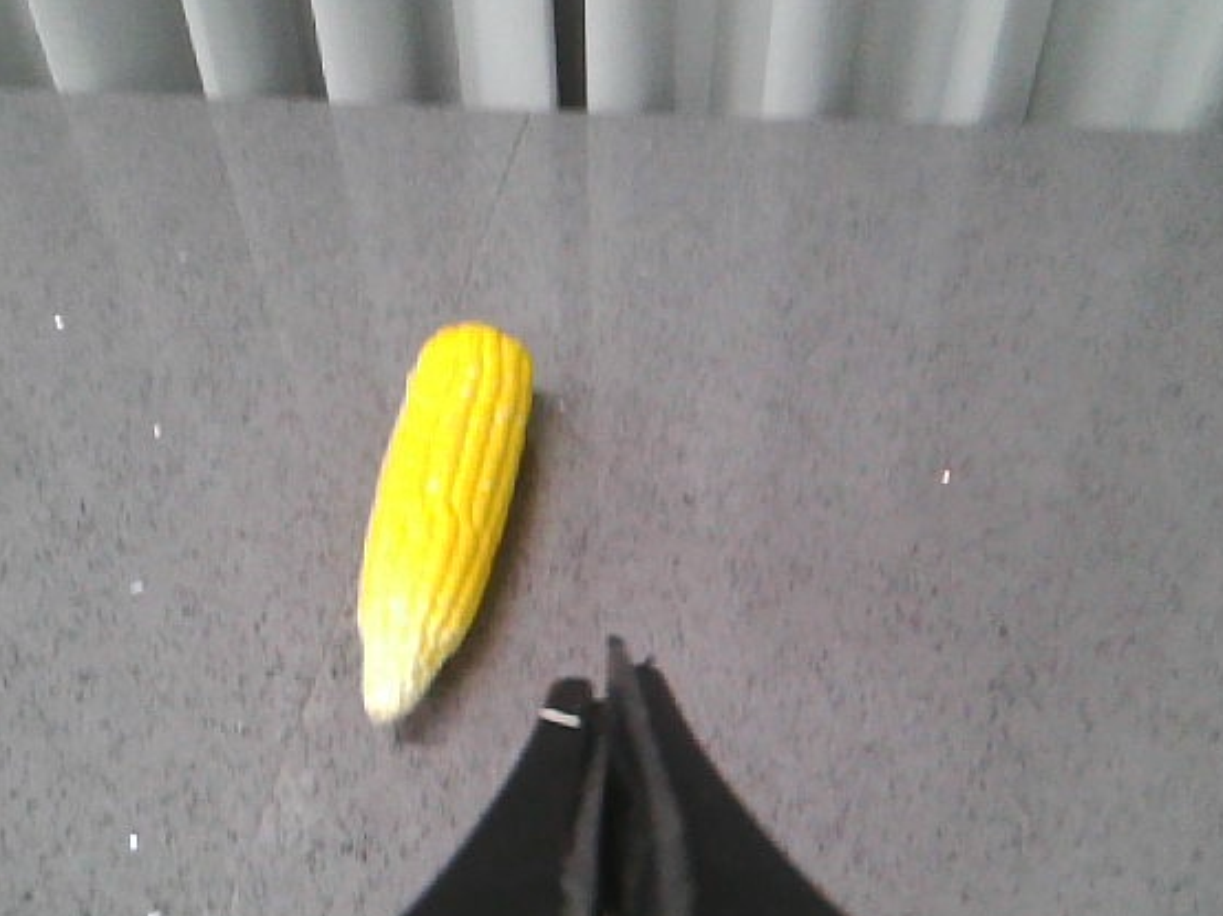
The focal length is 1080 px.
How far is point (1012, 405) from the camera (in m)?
0.477
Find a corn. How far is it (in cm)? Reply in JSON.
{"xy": [458, 431], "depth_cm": 40.3}
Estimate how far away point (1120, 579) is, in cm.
40.3
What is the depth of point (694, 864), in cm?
7.7
